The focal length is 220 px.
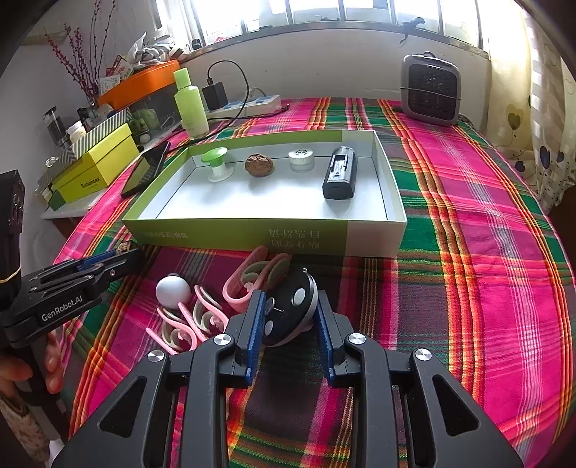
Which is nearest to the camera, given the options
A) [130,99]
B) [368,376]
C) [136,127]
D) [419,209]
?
[368,376]

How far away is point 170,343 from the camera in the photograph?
114mm

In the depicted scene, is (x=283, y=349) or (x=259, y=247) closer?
(x=283, y=349)

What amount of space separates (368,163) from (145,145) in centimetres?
57.9

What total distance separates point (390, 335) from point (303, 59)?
0.640 metres

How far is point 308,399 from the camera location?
96 mm

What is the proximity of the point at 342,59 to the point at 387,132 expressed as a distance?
1.136ft

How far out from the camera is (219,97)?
42.6 centimetres

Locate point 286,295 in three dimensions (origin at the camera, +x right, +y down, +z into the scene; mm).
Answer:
(0, 28, 112)

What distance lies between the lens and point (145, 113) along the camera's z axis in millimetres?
459

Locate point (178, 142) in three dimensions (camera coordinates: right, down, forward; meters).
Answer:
(-0.228, -0.210, 0.397)

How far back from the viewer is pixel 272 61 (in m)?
0.465

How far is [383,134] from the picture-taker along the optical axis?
27.2 centimetres

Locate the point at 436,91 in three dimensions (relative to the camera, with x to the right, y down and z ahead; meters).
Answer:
(0.260, -0.261, 0.251)

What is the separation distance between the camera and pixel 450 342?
96 mm

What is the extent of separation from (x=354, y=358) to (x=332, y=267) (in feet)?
0.268

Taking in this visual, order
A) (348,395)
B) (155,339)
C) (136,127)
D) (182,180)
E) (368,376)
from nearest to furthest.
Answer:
(368,376), (348,395), (155,339), (182,180), (136,127)

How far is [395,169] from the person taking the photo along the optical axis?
0.697ft

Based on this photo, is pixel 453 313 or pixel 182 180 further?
pixel 182 180

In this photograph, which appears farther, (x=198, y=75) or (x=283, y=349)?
(x=198, y=75)

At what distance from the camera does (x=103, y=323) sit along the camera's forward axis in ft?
0.466

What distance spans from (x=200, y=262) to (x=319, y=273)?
95 millimetres

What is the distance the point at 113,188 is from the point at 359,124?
1.537 ft
